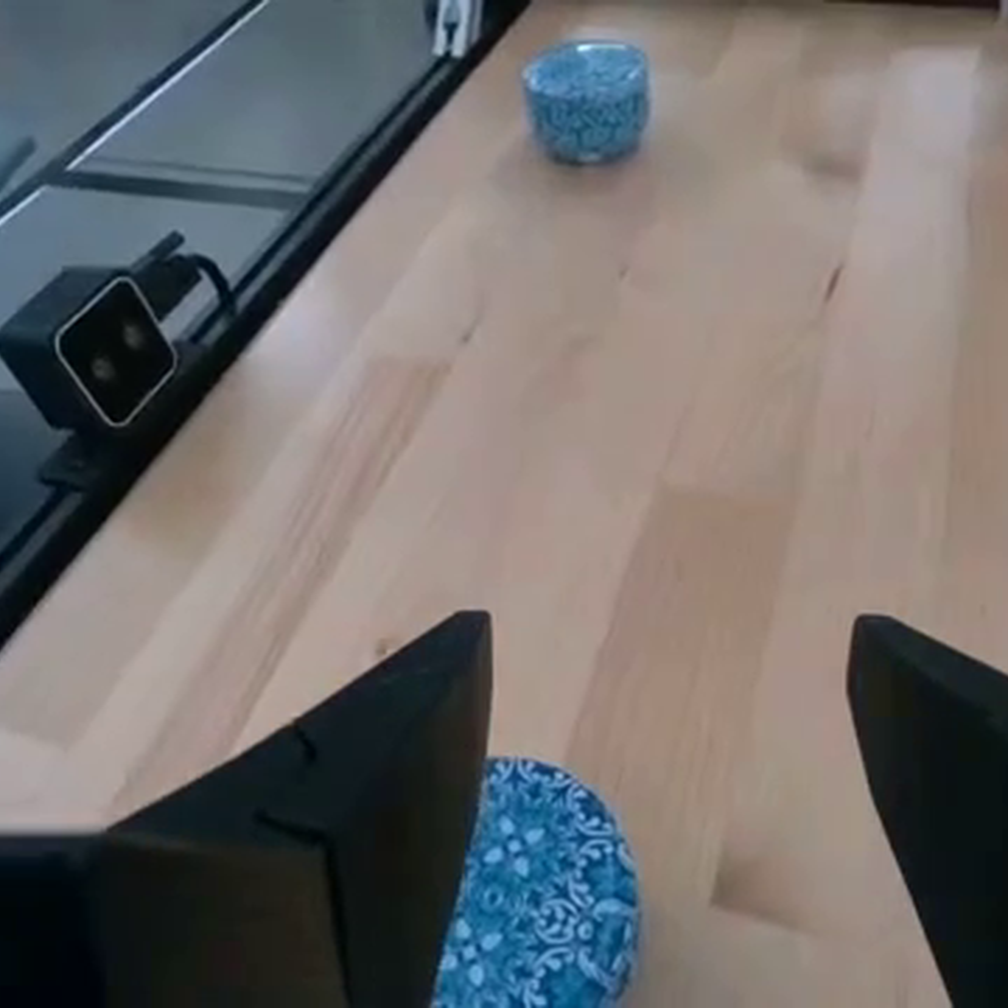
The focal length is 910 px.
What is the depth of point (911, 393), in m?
0.333
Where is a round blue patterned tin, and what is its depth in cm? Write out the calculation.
Pixel: (583, 74)
Edges: (527, 103), (648, 103)
Span in pixels = 648 - 527 = 121 px
Real span ≈ 5.8 cm
Distance from the camera = focal length · real span / span in pixels = 910 · 5.8 / 121 = 43.6 cm
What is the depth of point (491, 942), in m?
0.185
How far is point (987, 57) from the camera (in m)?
0.498
